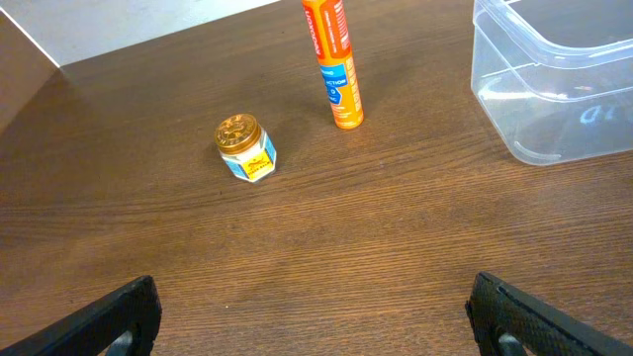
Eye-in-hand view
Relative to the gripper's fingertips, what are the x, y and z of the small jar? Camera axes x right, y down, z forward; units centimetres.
(-6.0, -6.5, 16.6)
